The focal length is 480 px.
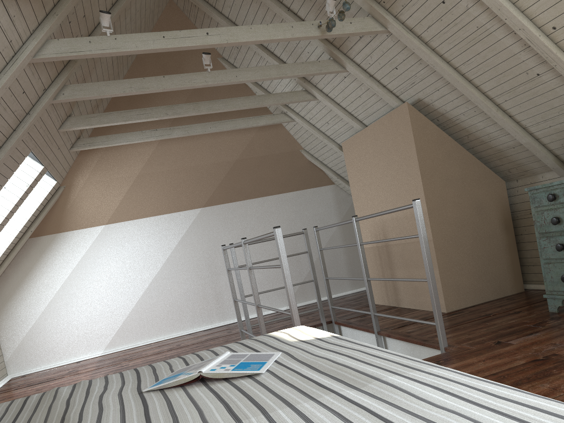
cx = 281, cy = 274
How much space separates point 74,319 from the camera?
4867mm

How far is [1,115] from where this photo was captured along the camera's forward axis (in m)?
2.57

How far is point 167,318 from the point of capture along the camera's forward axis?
5.13m

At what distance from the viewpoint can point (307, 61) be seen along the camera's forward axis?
3432mm

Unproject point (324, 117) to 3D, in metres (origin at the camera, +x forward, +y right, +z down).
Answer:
(4.40, 0.38, -1.43)

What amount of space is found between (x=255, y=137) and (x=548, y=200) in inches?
119

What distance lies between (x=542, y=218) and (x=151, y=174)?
138 inches

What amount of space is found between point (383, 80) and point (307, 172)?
204 cm

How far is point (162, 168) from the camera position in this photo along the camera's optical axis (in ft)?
15.8

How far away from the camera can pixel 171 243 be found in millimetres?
5137

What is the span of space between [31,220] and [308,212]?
9.34 ft

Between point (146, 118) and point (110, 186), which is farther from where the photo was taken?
point (110, 186)

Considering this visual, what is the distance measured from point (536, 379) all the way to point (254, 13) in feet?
10.2

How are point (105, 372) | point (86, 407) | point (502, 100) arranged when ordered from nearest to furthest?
point (86, 407)
point (502, 100)
point (105, 372)

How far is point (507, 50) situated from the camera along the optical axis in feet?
8.73

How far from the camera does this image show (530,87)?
9.21ft

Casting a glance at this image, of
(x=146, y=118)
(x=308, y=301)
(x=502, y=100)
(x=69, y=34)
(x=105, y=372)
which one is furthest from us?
(x=308, y=301)

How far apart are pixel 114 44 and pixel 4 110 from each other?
2.26ft

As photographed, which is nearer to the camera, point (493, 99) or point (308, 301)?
point (493, 99)

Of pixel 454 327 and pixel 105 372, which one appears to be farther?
pixel 105 372

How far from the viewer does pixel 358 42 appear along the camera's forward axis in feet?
10.6

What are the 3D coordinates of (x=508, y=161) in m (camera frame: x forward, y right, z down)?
(3.54, 1.66, -0.83)

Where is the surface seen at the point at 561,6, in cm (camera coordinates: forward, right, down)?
(227, 131, -126)
